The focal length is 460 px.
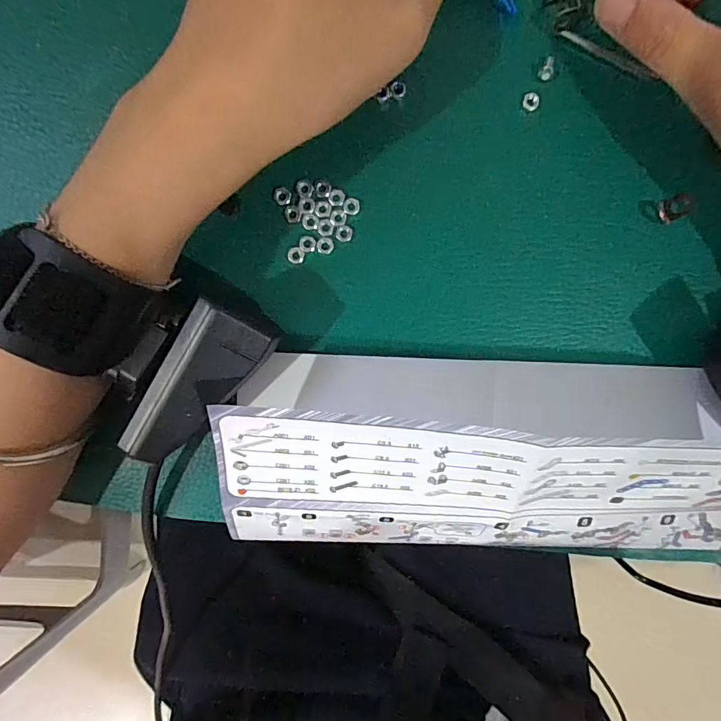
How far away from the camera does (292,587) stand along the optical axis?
34.5cm

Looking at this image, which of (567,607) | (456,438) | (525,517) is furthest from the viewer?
(567,607)

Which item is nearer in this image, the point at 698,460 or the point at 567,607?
the point at 698,460

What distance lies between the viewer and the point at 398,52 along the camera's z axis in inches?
5.73

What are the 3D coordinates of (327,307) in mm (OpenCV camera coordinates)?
(-14, -23, 200)

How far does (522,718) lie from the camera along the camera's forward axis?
28.7 centimetres

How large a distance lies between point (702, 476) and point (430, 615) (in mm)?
225

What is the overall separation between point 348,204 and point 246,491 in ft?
0.412

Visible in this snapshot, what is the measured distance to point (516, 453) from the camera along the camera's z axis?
16.0 cm

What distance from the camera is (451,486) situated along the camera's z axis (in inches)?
6.95

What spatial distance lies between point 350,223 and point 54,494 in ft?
0.539

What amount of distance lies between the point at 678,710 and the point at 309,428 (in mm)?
578

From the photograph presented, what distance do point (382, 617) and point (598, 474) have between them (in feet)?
0.749

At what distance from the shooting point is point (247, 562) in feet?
1.143

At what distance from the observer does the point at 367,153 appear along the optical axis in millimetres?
194

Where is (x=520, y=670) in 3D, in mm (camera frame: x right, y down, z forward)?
(108, 210, 311)

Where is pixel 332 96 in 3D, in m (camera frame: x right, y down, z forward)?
(-0.009, -0.082, 0.142)

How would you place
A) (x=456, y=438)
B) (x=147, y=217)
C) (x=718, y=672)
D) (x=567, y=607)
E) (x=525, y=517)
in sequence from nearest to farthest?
1. (x=147, y=217)
2. (x=456, y=438)
3. (x=525, y=517)
4. (x=567, y=607)
5. (x=718, y=672)

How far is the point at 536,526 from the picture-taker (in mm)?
194

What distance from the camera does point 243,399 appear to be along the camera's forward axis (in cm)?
20.3

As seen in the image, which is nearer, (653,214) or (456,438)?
(456,438)

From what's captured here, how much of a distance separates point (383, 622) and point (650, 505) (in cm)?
21.7
